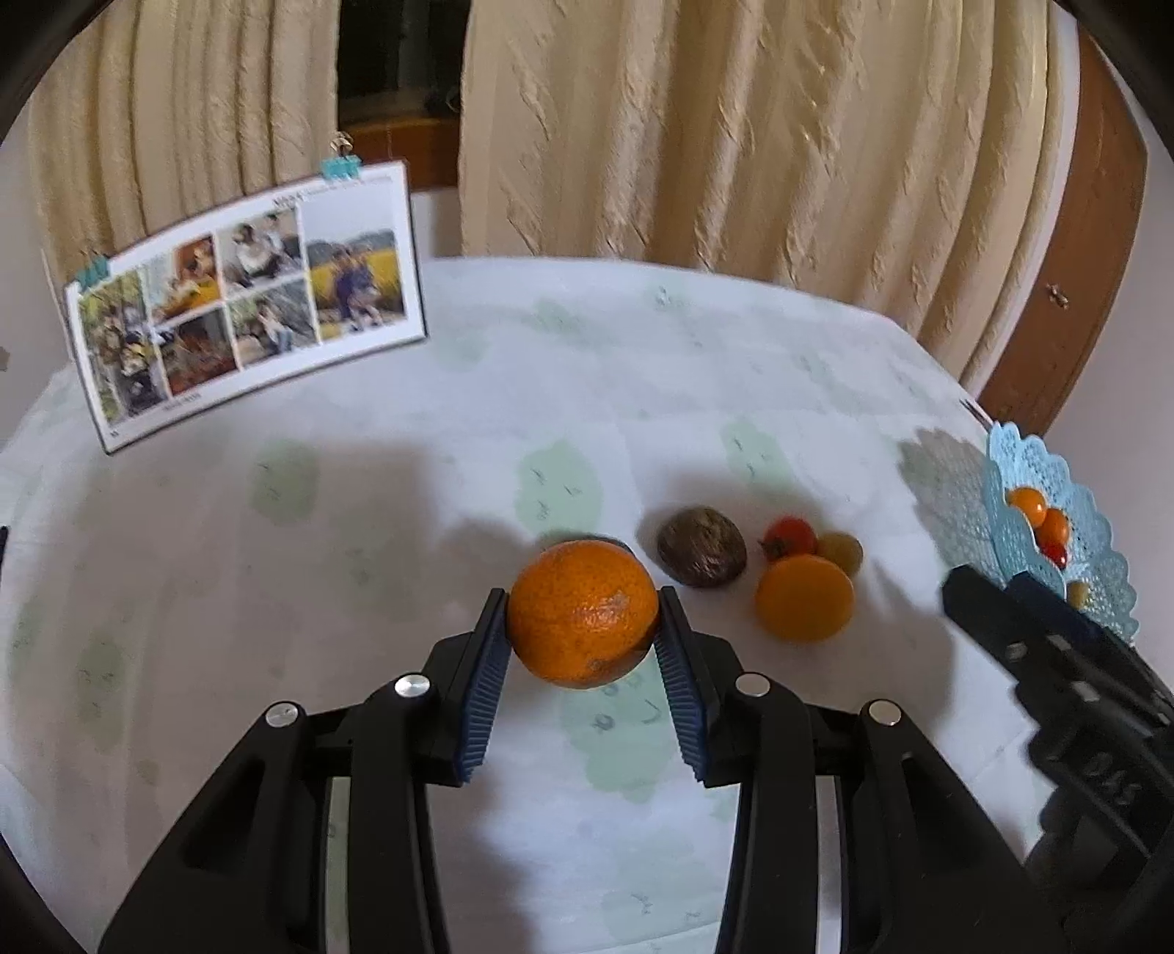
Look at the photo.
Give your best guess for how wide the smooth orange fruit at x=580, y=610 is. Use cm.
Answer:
about 3.6 centimeters
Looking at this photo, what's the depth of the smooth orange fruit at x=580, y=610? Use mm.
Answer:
about 98 millimeters
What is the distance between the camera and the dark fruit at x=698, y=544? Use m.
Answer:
about 0.185 meters
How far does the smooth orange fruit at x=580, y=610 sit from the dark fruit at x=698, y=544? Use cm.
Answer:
about 10.0 centimeters
